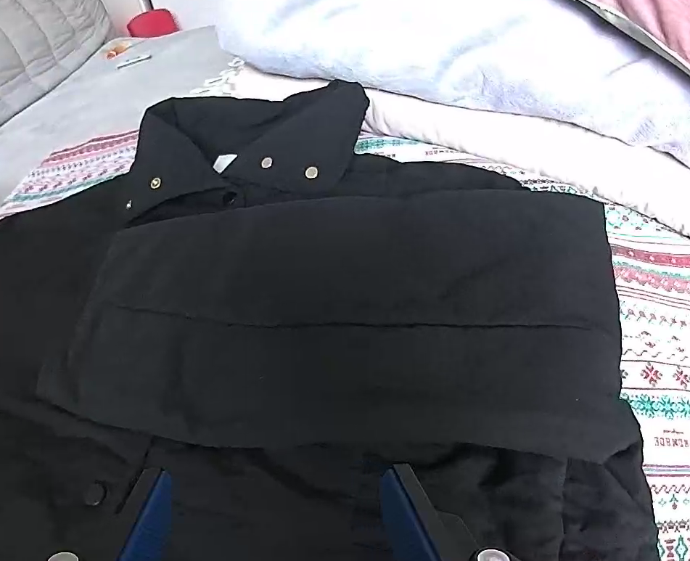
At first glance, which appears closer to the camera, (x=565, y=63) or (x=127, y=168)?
(x=565, y=63)

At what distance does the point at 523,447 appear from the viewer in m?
0.202

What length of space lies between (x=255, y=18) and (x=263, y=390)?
44.8 centimetres

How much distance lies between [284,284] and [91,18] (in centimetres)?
164.6

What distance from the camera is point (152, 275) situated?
0.303 metres

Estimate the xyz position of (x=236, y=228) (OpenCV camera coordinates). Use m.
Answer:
(-0.081, -0.040, 0.332)

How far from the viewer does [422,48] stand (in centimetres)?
41.3

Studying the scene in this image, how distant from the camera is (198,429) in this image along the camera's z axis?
22.7 centimetres

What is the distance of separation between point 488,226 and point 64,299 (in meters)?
0.320

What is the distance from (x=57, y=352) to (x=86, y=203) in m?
0.215

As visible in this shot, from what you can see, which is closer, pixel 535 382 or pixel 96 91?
pixel 535 382

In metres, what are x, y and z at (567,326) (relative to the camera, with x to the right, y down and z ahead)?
(0.132, 0.022, 0.241)

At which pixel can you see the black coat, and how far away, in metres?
(247,358), 0.250 metres

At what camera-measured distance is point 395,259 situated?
0.944 feet

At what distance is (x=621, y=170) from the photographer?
0.368 meters

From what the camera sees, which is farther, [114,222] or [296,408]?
[114,222]

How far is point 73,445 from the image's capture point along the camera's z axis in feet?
0.718

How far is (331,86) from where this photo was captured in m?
0.469
